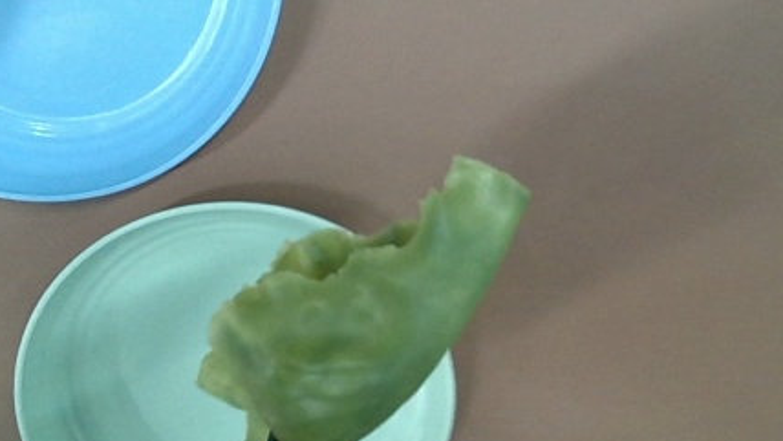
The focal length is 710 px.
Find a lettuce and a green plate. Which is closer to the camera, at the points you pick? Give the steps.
Lettuce: at (359, 330), depth ≈ 13.4 cm
Green plate: at (103, 361), depth ≈ 33.1 cm
Compare the depths: 13.4 < 33.1
Closer to the camera: lettuce
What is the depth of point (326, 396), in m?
0.132
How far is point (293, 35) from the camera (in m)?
0.303
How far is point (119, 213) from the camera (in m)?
0.319
